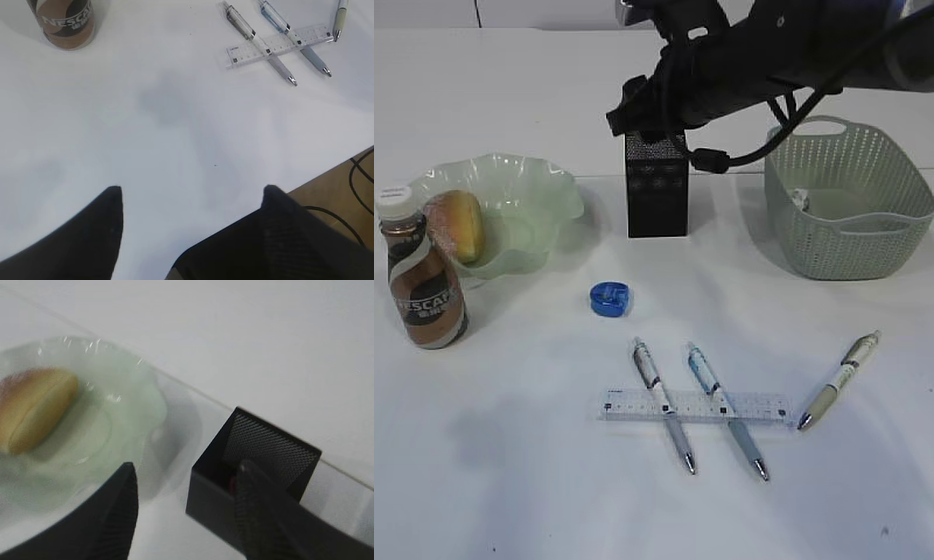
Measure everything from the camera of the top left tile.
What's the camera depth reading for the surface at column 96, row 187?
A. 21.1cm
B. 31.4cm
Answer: B
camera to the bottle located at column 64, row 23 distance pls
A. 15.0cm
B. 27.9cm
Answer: B
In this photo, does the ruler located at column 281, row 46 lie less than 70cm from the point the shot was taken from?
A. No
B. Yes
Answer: B
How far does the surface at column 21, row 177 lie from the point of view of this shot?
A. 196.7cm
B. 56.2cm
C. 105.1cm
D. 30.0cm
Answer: D
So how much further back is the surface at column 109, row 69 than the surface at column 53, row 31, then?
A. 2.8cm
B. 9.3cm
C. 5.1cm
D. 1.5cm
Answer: C
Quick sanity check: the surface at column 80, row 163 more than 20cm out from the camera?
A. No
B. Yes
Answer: B
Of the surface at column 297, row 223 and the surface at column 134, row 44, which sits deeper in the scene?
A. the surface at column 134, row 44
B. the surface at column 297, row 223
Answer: A
